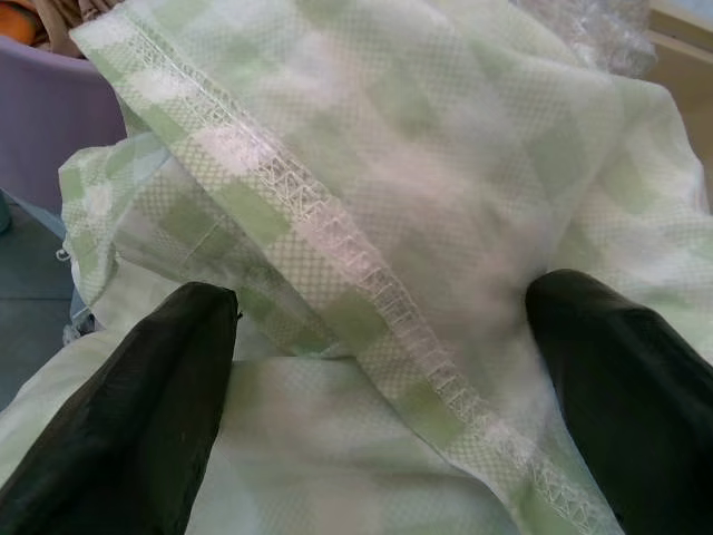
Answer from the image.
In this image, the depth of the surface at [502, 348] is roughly 9.1 cm.
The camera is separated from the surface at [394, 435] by 8.9 cm.
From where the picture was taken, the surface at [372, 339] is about 8.4 cm away.
